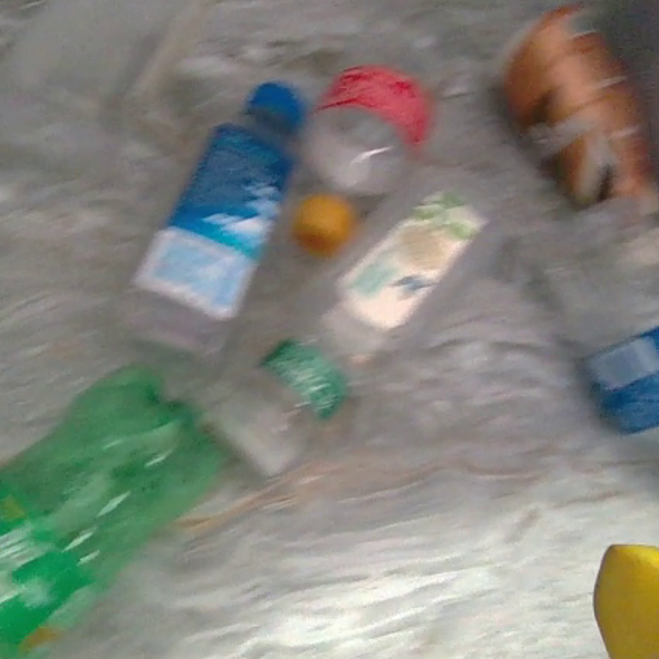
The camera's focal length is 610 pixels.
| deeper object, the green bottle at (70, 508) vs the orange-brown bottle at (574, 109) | the orange-brown bottle |
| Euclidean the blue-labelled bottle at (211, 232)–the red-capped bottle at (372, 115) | 0.107 m |
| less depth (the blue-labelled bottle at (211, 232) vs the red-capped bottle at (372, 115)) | the blue-labelled bottle |
